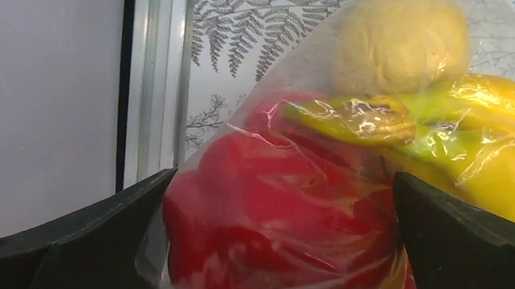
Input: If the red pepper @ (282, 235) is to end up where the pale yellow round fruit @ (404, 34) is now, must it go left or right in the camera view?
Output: right
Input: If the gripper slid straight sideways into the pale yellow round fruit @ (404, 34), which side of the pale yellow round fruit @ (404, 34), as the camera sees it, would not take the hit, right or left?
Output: right
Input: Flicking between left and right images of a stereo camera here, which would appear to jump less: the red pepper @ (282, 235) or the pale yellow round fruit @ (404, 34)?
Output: the pale yellow round fruit
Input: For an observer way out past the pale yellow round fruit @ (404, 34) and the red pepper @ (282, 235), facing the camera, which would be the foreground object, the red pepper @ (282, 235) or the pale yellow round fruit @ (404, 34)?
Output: the pale yellow round fruit
